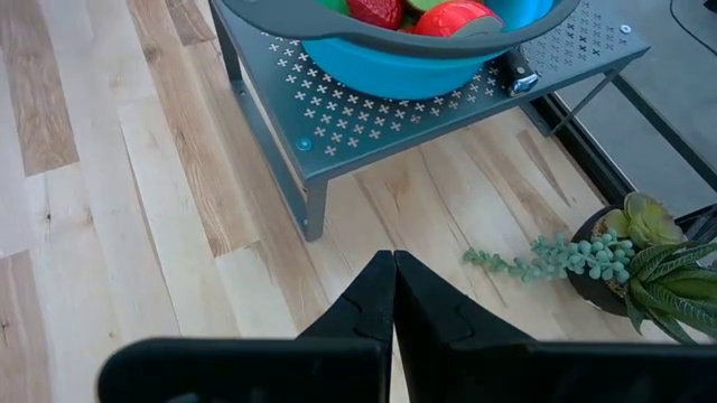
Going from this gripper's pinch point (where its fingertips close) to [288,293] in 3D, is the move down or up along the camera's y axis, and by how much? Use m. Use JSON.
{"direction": "down", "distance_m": 0.063}

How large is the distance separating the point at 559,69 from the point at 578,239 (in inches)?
5.99

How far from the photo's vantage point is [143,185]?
0.352m

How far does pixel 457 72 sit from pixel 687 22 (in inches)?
105.72

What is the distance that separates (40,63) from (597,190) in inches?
25.02

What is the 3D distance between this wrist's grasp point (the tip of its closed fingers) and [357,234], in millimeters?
248

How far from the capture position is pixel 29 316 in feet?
0.965

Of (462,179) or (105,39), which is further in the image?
(105,39)

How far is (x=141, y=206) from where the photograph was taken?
0.343 meters

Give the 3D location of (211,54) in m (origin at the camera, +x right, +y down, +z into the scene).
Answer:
(-0.176, -0.176, 0.430)

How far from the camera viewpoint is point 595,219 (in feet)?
1.073

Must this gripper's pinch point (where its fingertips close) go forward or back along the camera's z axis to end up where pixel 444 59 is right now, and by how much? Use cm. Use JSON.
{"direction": "forward", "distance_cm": 7.7}

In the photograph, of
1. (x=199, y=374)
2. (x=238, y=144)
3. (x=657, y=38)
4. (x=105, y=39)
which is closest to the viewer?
(x=199, y=374)

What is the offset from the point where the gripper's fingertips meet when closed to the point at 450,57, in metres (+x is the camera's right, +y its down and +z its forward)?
(0.033, -0.089, 0.066)

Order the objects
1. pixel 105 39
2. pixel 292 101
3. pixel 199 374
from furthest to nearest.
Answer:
1. pixel 105 39
2. pixel 292 101
3. pixel 199 374

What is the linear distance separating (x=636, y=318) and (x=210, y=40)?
513 mm

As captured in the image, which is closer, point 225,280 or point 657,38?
point 225,280

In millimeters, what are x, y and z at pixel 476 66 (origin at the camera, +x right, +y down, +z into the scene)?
(74, -87, 231)

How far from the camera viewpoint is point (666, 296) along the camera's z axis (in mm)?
265

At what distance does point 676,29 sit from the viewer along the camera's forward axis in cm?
198.3

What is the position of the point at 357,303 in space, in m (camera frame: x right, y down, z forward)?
(0.000, 0.019, 0.070)

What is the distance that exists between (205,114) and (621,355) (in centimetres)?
42.2

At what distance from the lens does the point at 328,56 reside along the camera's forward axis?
219mm

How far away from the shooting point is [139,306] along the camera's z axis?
307 millimetres

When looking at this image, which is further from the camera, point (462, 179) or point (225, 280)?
point (462, 179)

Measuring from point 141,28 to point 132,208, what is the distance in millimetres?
239

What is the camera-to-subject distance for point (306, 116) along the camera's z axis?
0.241 m
